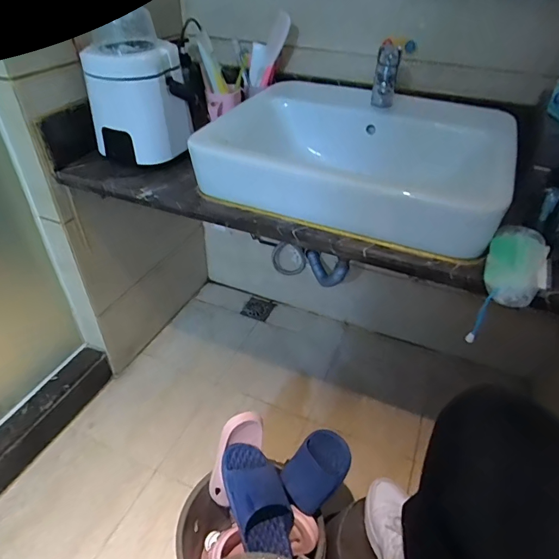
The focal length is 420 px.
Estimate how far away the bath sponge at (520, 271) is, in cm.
59.4
